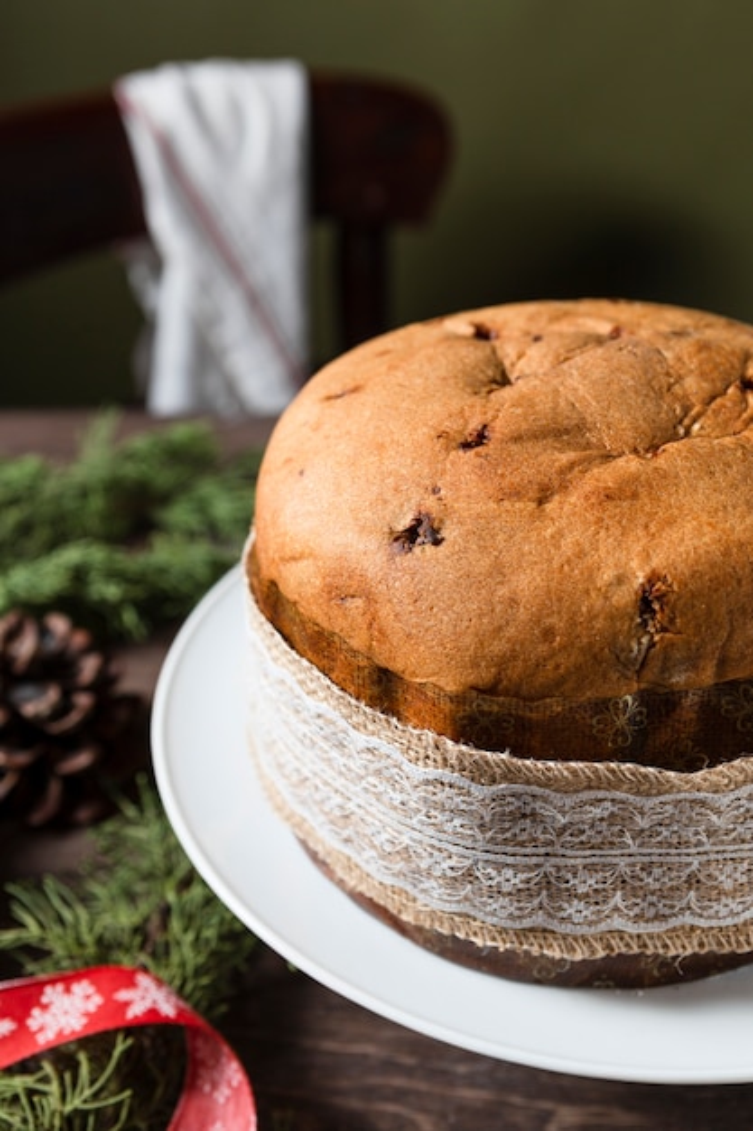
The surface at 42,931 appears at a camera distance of 0.99 meters.
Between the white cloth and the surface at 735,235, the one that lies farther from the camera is the surface at 735,235.
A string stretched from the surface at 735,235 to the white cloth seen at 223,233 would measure 0.60 meters.
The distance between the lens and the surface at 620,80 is 1.86 meters.
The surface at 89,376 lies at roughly 2.05 meters from the camera.
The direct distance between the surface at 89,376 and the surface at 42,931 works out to 1.14 meters.
